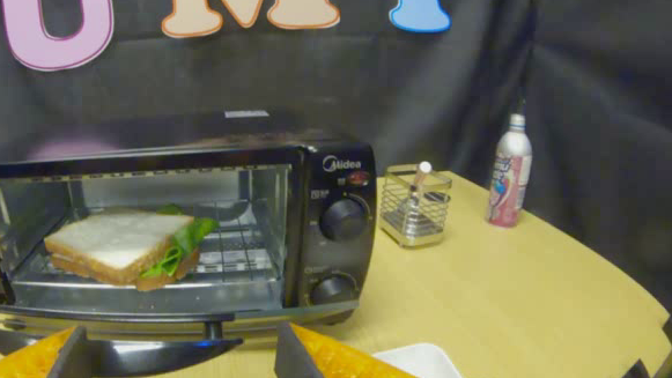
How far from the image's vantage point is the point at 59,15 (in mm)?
546

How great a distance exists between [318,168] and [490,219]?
1.484 ft

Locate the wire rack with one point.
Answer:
(220, 262)

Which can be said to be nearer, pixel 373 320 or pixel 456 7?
pixel 373 320

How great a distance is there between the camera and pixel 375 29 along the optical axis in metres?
0.745

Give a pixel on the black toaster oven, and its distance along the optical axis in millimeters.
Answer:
[161, 222], 315 millimeters

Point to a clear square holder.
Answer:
[418, 214]

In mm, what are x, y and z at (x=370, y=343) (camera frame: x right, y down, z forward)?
(45, 162, 332)

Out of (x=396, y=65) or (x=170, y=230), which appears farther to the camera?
(x=396, y=65)

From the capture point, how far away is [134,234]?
288mm

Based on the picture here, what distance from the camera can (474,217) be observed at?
24.95 inches

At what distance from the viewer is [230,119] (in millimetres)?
385

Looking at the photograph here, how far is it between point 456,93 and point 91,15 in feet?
2.696

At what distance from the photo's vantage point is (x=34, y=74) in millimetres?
575

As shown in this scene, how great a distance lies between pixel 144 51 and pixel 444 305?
70.5 cm

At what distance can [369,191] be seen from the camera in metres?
0.285

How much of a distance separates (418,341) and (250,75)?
0.609 meters

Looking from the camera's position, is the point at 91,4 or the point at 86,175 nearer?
the point at 86,175

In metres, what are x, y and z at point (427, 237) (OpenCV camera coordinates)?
(0.135, 0.076, 0.531)

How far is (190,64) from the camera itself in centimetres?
66.0

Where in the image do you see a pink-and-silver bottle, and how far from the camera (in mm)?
(509, 185), 575 mm
